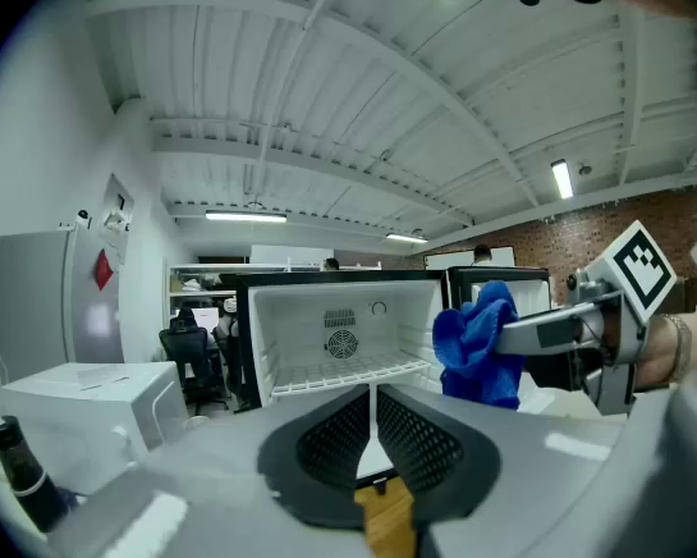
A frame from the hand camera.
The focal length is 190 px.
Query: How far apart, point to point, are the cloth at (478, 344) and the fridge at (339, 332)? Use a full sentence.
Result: The direct distance between the cloth at (478, 344) and the fridge at (339, 332) works out to 0.44 m.
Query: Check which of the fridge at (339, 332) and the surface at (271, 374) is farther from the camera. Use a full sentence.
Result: Ranking the fridge at (339, 332) and the surface at (271, 374) by depth, the farther comes out as the fridge at (339, 332).
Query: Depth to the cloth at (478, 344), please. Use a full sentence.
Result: The cloth at (478, 344) has a depth from the camera of 0.13 m.
